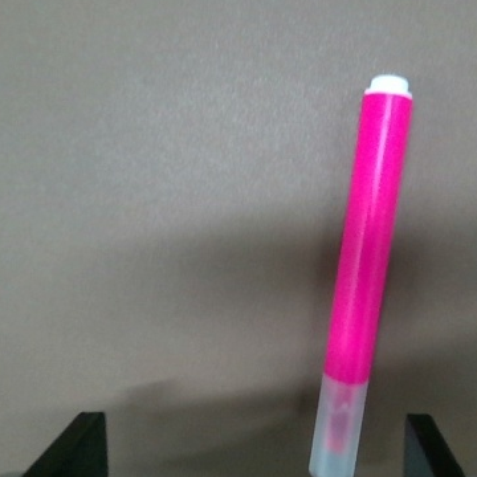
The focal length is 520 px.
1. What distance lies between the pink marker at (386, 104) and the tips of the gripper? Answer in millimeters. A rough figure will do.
107 mm
